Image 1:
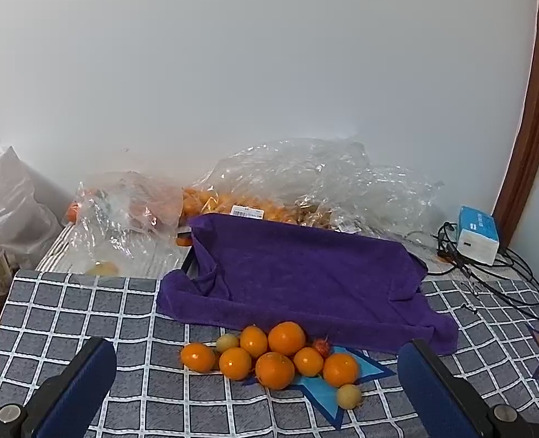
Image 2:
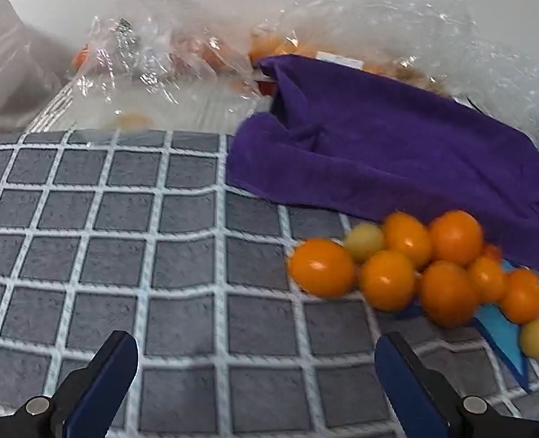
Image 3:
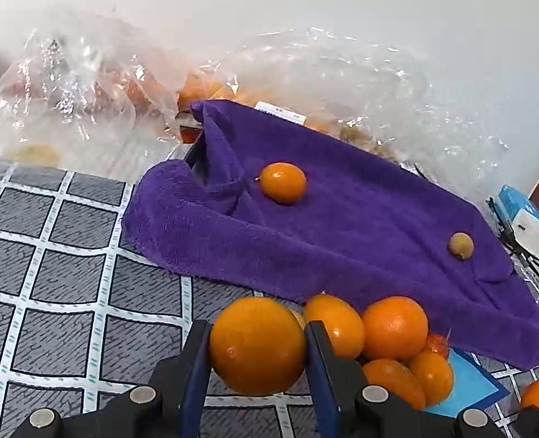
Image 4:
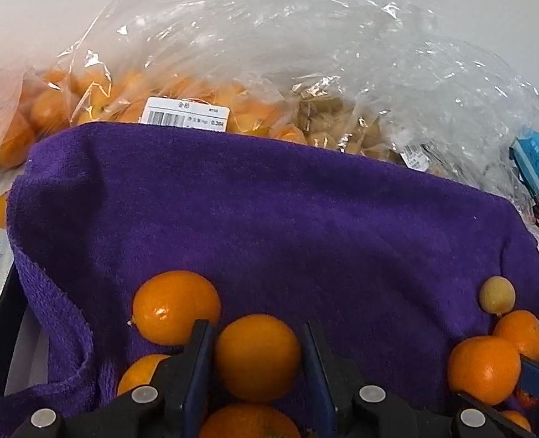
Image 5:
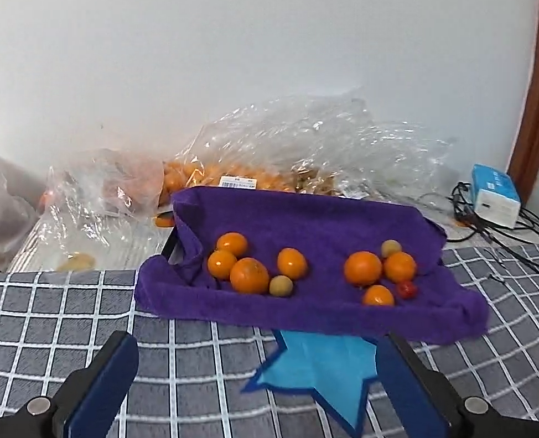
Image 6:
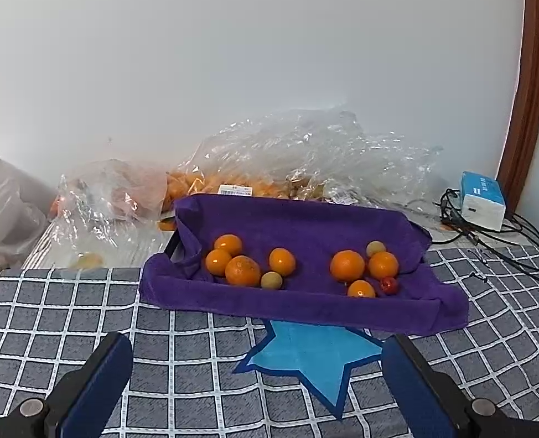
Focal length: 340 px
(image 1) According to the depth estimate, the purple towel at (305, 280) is 0.477 m from the camera.
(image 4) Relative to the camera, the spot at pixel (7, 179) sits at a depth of 0.176 m.
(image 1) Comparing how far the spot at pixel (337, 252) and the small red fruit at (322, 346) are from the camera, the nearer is the small red fruit at (322, 346).
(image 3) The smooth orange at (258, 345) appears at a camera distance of 0.095 m.
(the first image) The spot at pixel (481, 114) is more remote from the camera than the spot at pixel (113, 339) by 0.282 m.
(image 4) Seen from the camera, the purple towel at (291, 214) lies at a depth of 0.203 m.
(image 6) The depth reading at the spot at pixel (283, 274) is 0.406 m.
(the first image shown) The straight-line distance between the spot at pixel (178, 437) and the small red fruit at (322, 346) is 0.184 m.
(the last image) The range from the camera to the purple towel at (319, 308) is 0.346 m.
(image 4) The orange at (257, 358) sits 0.095 m from the camera.
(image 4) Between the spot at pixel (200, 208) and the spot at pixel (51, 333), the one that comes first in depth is the spot at pixel (51, 333).
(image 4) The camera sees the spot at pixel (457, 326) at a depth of 0.176 m.
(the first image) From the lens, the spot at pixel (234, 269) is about 0.479 m away.
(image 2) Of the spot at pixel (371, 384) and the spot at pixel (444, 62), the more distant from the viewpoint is the spot at pixel (444, 62).
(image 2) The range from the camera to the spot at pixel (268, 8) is 0.419 m.
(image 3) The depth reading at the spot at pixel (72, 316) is 0.132 m.
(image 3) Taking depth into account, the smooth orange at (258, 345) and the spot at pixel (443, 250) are 0.281 m apart.
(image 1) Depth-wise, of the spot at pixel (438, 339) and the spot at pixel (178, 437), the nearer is the spot at pixel (178, 437).
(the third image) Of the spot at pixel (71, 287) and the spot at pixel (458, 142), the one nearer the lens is the spot at pixel (71, 287).
